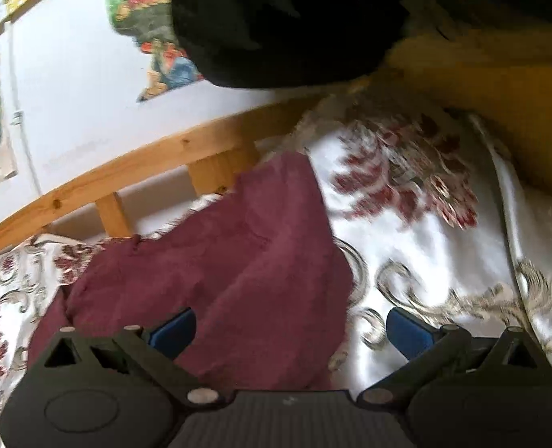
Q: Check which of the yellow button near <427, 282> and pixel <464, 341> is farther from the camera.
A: I can't tell, because I don't see any yellow button.
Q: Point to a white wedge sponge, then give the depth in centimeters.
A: I can't find the white wedge sponge in this picture.
Q: Where in the image do you see a maroon cloth, and how far from the camera (in centimeters)?
A: <247, 264>, 26.9cm
Q: Need the closer of pixel <167, 296> and pixel <112, 35> to the camera.
A: Pixel <167, 296>
